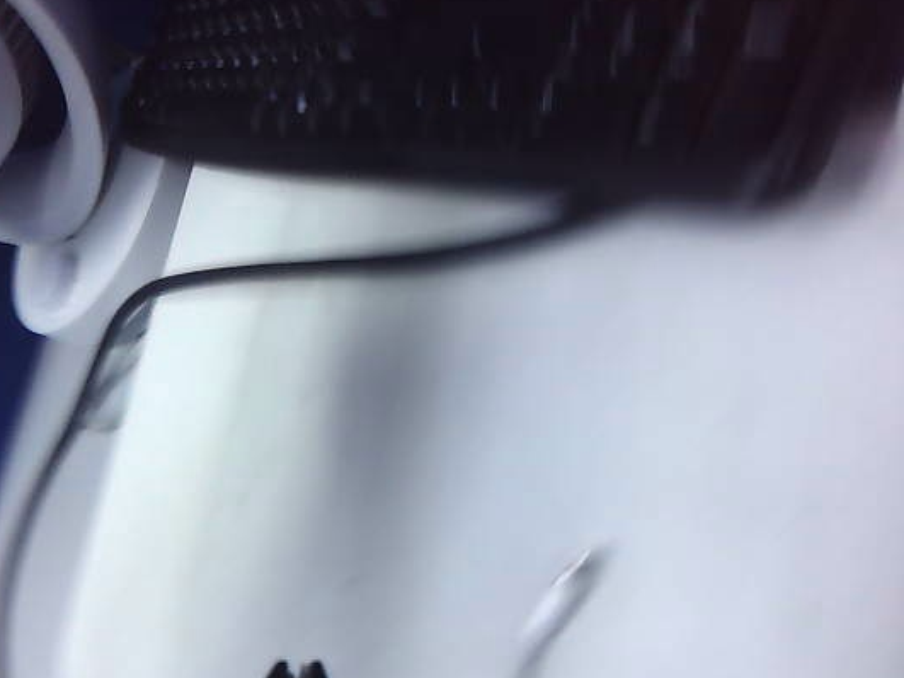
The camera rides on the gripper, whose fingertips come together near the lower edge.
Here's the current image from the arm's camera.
Wrist-cam up/down from the tool axis toward the black keyboard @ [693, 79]: up
the black keyboard lateral side vs the fingertips: right
the black keyboard approach-axis distance ahead of gripper: 143 millimetres
